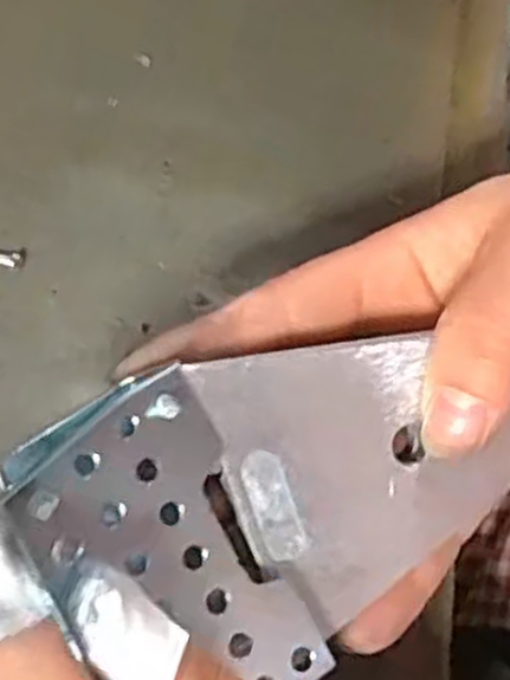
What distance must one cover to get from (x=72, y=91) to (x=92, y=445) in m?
0.157

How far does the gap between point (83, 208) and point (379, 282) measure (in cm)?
11.1

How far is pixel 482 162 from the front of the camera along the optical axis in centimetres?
30.2

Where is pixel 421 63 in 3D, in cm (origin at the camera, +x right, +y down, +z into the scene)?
(5.7, -9.6, 30.1)

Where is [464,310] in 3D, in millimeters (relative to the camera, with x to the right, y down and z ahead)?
(44, -7, 190)

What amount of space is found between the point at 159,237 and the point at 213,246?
0.018 metres

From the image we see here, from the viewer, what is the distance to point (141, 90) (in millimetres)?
292

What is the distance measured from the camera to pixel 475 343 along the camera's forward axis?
18.8 cm

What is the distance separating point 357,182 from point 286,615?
0.148m

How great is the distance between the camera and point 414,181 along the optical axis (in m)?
0.287

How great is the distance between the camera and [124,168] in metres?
0.284

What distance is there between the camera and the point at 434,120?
29.5 centimetres

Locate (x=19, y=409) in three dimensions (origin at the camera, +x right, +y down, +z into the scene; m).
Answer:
(-0.071, 0.020, 0.266)

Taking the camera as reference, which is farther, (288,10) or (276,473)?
(288,10)

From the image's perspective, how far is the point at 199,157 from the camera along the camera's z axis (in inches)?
11.31

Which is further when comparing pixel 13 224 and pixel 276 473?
pixel 13 224

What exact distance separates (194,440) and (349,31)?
0.179 meters

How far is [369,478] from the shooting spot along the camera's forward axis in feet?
0.662

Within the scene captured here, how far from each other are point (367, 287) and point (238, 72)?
0.117 meters

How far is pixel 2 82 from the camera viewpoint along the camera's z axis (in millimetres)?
290
